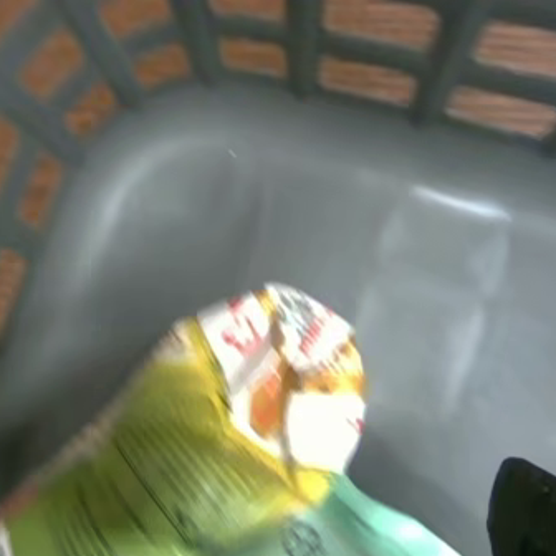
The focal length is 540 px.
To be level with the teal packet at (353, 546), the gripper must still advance 2.4 cm.
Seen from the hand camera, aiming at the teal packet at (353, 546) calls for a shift down.
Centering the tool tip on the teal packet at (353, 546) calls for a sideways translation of 4.0 cm to the right.
